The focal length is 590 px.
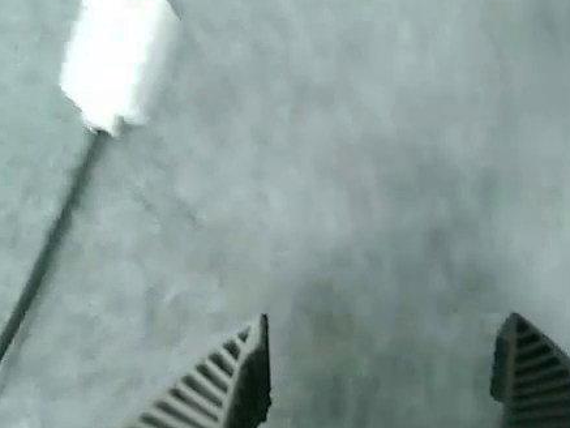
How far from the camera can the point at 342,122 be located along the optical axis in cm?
21.3

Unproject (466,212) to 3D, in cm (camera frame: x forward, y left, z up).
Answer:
(18.7, -5.9, 0.1)

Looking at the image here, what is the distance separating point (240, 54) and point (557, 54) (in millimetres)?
118

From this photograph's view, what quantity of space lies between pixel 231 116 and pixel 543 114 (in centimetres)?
11.2

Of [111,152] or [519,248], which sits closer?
[519,248]

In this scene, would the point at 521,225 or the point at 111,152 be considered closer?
the point at 521,225

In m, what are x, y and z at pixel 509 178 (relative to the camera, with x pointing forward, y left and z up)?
(0.189, -0.074, 0.012)

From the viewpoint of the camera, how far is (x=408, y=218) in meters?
0.191

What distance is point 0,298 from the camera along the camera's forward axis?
212 mm

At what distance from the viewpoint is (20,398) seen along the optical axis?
0.194 m

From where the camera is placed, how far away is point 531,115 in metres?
0.196

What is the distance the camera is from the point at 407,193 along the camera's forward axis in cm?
19.5

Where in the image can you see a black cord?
[20,309]

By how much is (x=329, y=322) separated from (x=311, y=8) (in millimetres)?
129

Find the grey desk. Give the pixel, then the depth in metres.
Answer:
[410, 114], 0.208 metres

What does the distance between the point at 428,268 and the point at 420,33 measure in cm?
9.4

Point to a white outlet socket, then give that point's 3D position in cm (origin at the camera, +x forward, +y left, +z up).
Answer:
(111, 55), at (22.2, 6.3, 5.8)

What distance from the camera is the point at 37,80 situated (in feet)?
0.835

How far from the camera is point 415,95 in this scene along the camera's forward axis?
21.0 centimetres

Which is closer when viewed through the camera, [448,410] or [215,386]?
[215,386]
